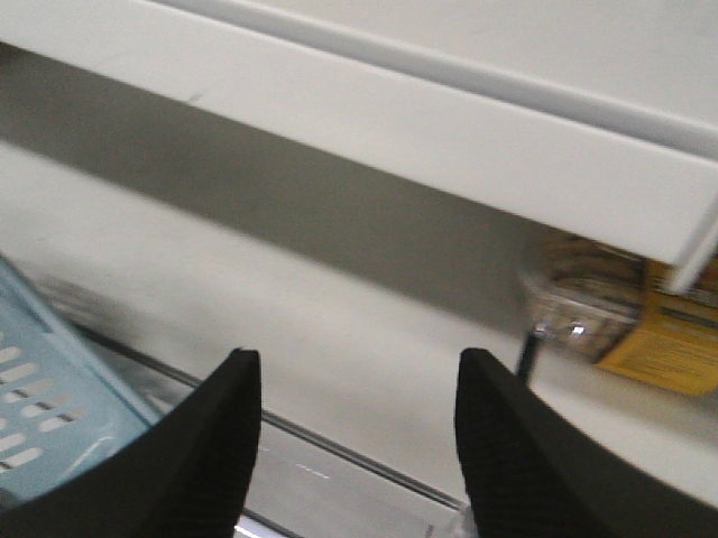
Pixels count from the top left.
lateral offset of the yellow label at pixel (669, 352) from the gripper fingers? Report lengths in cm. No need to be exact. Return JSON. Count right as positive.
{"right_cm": 20}
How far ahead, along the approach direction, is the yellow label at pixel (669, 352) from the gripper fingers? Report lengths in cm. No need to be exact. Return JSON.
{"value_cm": 21}
